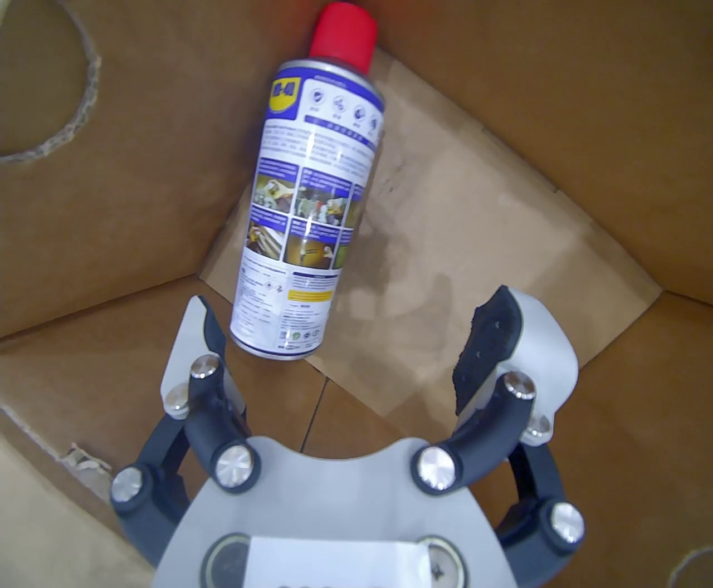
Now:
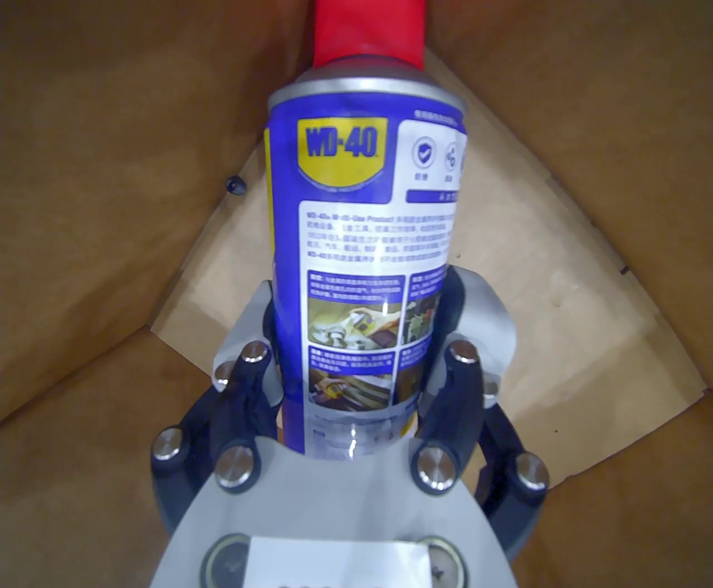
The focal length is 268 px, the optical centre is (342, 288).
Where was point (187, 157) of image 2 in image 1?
[245, 119]
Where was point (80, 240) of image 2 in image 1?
[186, 159]
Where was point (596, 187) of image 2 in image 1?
[505, 121]
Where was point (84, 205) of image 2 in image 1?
[194, 133]
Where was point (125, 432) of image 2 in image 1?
hidden
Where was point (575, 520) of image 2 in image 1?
[564, 419]
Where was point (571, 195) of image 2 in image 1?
[498, 136]
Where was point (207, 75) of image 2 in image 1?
[262, 66]
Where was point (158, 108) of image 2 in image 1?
[237, 81]
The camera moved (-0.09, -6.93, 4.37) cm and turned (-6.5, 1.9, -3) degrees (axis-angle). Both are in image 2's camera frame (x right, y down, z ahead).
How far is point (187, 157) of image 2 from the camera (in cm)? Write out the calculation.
Same point in image 1: (245, 119)
Lens distortion: small
Without the rotation = (245, 119) rotated by (6.5, -1.9, 3) degrees = (237, 65)
Parallax in y = 65 - 157 = -92 px
Pixels from centre = 65 - 288 = -223 px
Depth = (focal length * move down - pixels from centre * move ahead) / parallax = (268 * (-6.93) - (-223) * 4.37) / (-92) = (-1857.24 - (-974.51)) / (-92) = -882.73 / (-92) = 9.6 cm
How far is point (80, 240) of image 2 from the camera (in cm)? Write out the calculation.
Same point in image 1: (186, 159)
Lens distortion: too large to triangulate
Depth by eye ≈ 7.6 cm
